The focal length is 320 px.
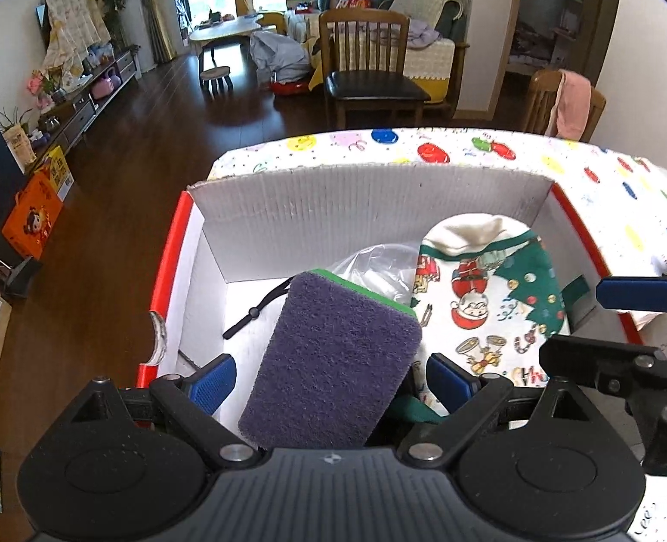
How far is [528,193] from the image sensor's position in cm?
21.6

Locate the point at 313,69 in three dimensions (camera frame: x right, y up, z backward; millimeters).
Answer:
(-139, 1389, -1907)

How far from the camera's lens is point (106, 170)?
167.9cm

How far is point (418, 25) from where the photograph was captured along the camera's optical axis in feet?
4.318

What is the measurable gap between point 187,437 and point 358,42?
67.54 inches

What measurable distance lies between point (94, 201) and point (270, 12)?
328.7 centimetres

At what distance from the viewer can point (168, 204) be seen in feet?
4.678

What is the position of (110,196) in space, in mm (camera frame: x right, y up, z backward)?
(-1287, 441, -1504)

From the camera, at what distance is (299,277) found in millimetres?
153

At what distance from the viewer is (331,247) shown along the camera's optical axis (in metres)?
0.250

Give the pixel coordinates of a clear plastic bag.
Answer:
(378,264)

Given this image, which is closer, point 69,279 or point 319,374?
point 319,374

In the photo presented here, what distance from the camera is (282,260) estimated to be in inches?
10.03

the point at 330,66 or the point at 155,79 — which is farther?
the point at 155,79

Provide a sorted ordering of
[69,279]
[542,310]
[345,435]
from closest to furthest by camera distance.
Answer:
[345,435] < [542,310] < [69,279]

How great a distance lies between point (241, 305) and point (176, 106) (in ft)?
8.791

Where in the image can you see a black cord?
(257, 310)

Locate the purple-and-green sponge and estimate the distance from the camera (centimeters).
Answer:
(335, 363), 14.4 centimeters

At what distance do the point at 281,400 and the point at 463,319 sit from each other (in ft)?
0.386

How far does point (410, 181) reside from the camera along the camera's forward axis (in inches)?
8.25
